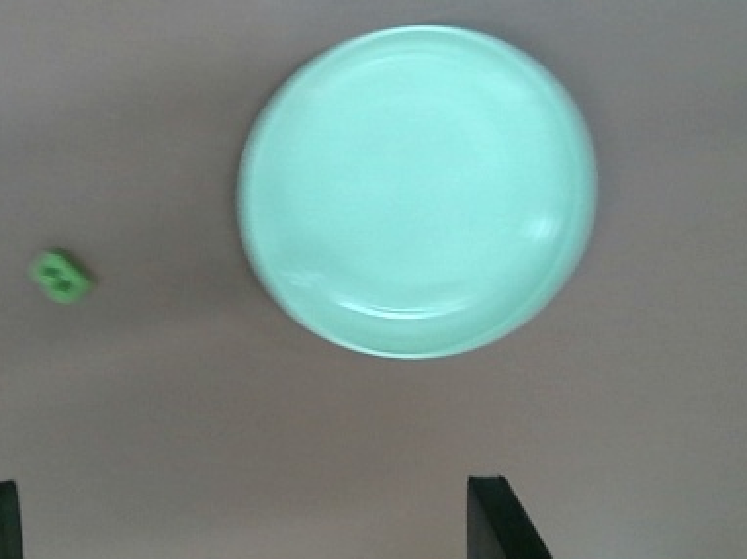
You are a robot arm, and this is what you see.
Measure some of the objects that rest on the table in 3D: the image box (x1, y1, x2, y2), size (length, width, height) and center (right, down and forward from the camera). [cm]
mint green plate: [237, 27, 596, 358]; [19.7, 19.3, 2.5]; [2.5, -4.8, 44.9] cm

